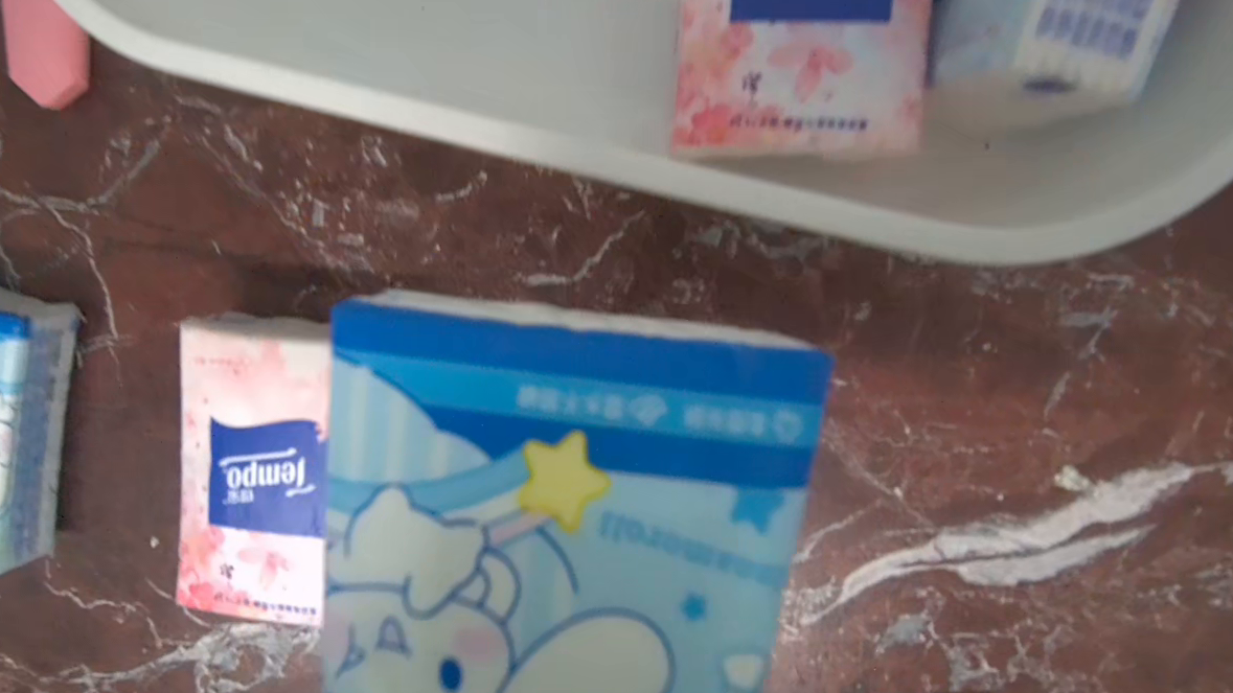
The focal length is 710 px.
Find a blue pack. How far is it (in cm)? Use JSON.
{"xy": [554, 543], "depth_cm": 7.1}
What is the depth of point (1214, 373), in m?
0.177
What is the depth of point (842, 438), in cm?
19.1
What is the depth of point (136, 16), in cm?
14.4
